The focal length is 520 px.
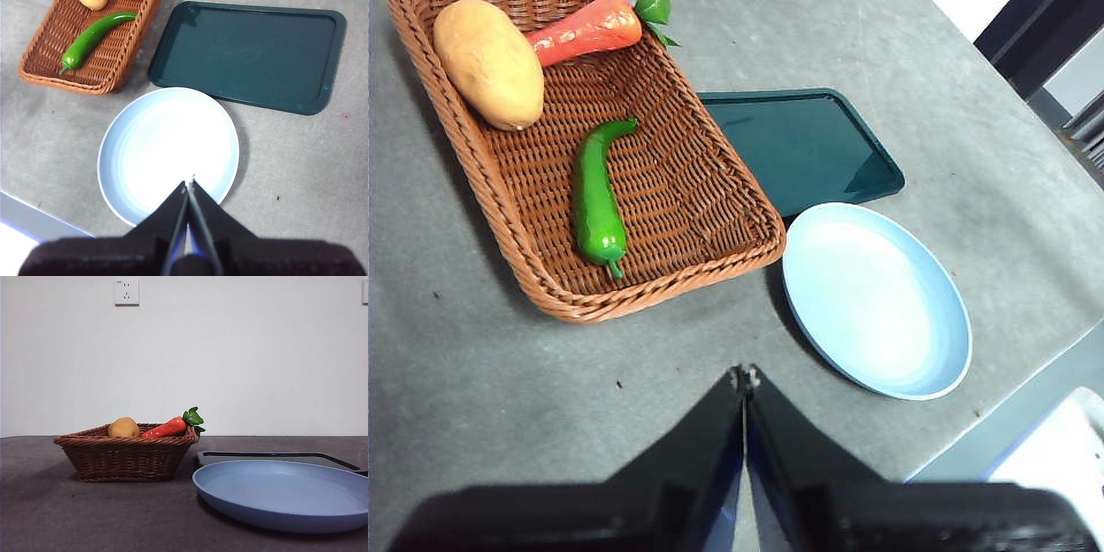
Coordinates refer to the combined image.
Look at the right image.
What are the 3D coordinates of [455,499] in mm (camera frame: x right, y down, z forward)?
(-30, 23, 55)

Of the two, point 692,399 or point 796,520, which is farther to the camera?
point 692,399

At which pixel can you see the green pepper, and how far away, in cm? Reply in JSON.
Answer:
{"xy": [595, 199], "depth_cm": 35.8}

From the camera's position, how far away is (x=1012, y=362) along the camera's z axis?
53.3 centimetres

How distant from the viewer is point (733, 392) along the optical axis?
112 millimetres

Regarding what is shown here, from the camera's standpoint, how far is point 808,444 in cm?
8.9

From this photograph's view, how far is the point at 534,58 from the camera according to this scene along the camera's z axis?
0.37m

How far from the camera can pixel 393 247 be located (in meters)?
0.32

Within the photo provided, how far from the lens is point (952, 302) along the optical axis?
516 millimetres

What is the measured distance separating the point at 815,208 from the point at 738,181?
0.339 ft

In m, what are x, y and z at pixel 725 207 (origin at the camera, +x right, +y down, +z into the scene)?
(-0.015, -0.055, 0.414)

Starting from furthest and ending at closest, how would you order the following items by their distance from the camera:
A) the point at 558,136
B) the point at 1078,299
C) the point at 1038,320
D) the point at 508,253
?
the point at 1078,299
the point at 1038,320
the point at 558,136
the point at 508,253

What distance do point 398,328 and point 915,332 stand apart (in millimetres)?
408

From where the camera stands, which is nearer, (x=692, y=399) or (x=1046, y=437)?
(x=692, y=399)

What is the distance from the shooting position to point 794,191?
1.710 ft

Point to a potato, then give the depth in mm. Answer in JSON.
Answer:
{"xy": [486, 63], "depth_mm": 345}

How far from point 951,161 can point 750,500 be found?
0.56m

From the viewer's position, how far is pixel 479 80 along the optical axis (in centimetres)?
34.5

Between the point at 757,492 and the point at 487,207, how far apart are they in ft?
0.84

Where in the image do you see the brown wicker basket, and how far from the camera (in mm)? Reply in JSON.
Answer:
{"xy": [713, 171], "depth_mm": 420}
